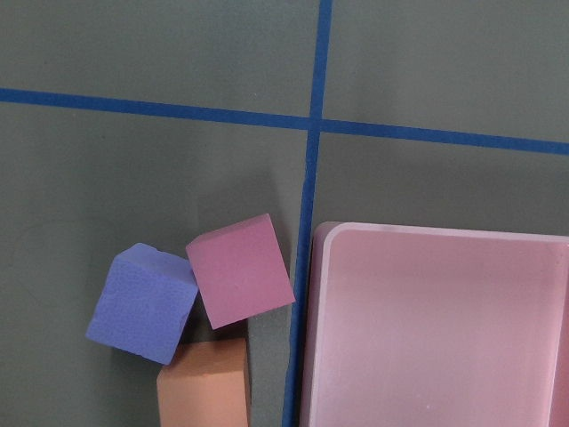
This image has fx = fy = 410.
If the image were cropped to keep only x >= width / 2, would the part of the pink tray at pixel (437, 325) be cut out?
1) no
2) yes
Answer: 1
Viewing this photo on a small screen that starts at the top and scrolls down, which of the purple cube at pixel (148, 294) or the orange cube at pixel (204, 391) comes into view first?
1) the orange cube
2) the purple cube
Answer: 2
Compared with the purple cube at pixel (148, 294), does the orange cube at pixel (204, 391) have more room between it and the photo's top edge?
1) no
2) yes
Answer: 2
